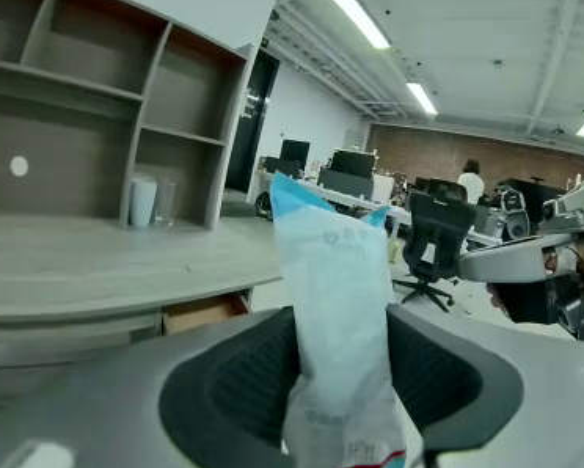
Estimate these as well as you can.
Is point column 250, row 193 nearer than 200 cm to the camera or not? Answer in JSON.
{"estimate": false}

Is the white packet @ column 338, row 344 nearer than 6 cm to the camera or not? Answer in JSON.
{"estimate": false}

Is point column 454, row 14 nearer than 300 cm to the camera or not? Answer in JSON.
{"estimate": true}

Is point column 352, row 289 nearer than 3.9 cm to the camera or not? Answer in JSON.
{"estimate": false}

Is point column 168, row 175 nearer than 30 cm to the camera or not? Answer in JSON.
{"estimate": false}

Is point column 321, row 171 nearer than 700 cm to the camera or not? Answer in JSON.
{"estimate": true}

